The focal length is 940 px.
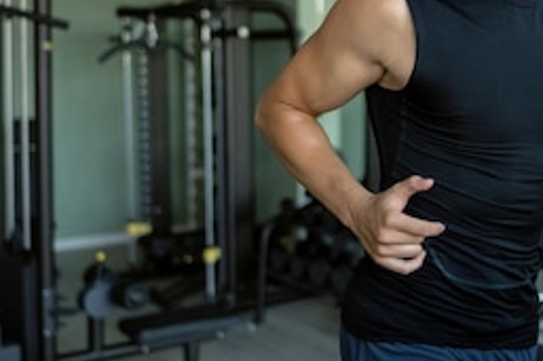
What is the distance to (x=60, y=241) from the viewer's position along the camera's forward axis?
6735 mm

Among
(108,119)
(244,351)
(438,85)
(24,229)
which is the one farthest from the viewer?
(108,119)

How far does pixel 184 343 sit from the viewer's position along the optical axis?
3.52m

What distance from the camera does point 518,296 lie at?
1.27 m

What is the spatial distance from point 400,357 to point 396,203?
11.8 inches

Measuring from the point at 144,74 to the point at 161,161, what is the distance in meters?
0.50

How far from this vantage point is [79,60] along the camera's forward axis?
669cm

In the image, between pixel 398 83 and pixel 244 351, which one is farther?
pixel 244 351

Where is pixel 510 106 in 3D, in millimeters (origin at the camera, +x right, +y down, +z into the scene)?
(302, -93, 1171)

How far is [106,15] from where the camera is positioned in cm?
680

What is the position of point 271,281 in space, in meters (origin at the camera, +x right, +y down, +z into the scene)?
(0.00, 0.54, 5.09)

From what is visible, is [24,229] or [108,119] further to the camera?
[108,119]

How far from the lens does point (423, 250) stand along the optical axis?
1154mm

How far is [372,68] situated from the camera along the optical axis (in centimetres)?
120

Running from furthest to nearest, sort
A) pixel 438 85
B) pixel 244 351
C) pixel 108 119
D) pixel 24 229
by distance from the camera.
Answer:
pixel 108 119, pixel 244 351, pixel 24 229, pixel 438 85

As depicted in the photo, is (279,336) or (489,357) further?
(279,336)

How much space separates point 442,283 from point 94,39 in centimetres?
583

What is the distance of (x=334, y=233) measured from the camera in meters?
4.67

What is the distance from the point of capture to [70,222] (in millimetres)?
6803

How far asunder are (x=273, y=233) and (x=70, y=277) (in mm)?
1526

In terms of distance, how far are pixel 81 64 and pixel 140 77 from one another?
1372 mm

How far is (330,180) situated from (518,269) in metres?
0.30

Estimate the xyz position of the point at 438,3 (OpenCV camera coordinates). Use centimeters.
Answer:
(21, -22, 117)
